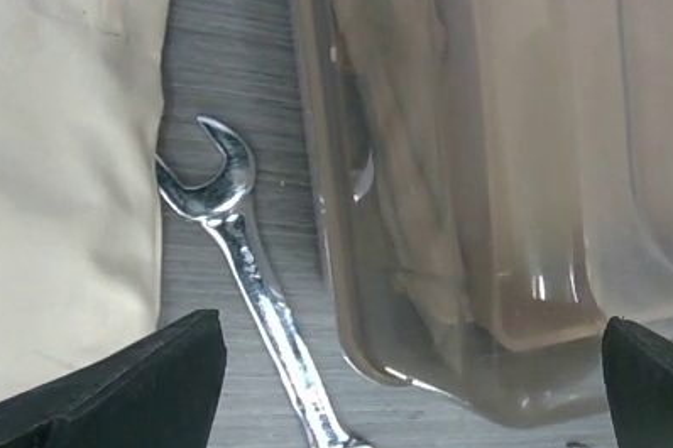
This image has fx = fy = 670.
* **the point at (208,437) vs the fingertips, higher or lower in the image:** lower
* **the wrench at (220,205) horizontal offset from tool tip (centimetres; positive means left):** +9.6
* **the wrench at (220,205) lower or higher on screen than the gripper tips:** higher
